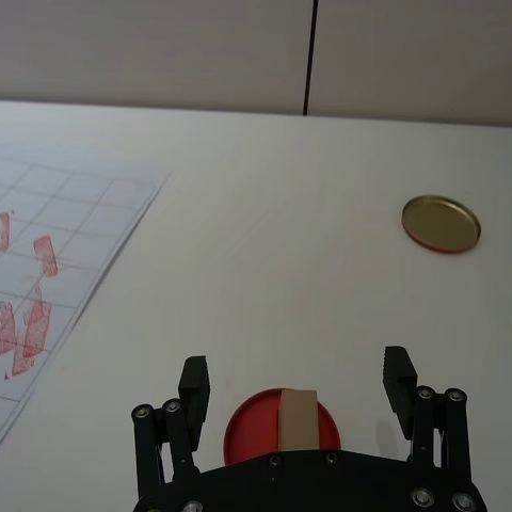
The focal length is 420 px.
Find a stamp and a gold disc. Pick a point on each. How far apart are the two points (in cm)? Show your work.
Stamp: pixel (299, 417), depth ≈ 23.3 cm
Gold disc: pixel (442, 223), depth ≈ 35.9 cm
Offset in the image plane ≈ 17.3 cm
Depth offset = 35.9 − 23.3 = 12.6 cm
Distance = √(offset in the image plane² + depth offset²) = √(17.3² + 12.6²) = 21.4 cm
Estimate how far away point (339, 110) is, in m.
0.454
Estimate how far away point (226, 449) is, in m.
0.232
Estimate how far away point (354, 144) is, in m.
0.425
